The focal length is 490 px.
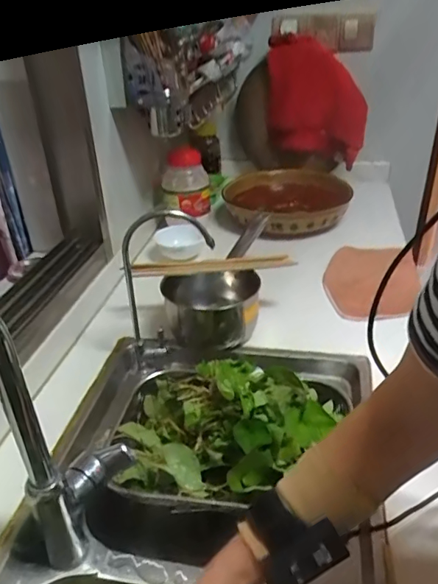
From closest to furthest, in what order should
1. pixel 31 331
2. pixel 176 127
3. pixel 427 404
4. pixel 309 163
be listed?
pixel 427 404 < pixel 31 331 < pixel 176 127 < pixel 309 163

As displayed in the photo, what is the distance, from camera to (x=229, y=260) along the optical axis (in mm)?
820

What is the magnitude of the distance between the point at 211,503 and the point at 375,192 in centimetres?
106.2

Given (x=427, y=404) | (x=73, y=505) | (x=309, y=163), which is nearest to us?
(x=427, y=404)

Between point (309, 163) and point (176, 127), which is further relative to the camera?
point (309, 163)

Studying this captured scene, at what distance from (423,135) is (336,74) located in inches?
14.84

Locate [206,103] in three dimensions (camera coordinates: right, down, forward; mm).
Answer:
(-26, -397, 1067)

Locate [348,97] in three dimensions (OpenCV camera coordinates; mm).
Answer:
(332, -497, 1294)

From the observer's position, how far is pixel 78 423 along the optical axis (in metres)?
0.673

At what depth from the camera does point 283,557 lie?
38.9 cm

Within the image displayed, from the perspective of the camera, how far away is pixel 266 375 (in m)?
0.661

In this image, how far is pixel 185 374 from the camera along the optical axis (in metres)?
0.800

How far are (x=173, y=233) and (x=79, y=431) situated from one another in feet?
1.708

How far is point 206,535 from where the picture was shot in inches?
27.82

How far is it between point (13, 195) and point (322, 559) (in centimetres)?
189.5

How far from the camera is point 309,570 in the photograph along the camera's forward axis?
1.251 feet

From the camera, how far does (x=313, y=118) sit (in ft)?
4.214

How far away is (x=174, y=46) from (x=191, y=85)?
78 mm

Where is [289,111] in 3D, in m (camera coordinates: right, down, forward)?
(0.182, -0.462, 1.295)

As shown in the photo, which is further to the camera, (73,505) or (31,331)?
(31,331)

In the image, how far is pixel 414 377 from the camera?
0.412 meters

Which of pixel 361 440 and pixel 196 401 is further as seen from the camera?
pixel 196 401

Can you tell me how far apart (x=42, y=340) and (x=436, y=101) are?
4.434ft
